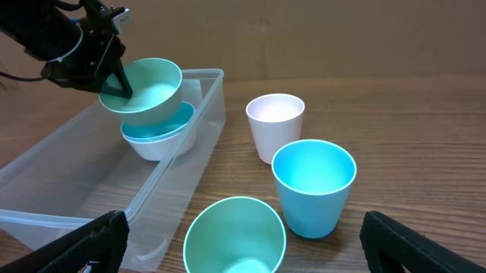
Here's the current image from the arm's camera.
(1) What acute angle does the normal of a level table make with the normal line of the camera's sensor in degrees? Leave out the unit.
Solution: 55
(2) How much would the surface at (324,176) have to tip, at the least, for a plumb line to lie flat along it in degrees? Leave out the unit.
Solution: 14
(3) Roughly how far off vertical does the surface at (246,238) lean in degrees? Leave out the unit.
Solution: 5
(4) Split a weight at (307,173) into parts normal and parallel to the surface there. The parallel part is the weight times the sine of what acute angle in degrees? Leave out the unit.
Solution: 75
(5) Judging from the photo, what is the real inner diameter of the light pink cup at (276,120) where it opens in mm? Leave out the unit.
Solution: 66
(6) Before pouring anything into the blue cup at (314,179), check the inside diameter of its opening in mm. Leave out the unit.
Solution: 69
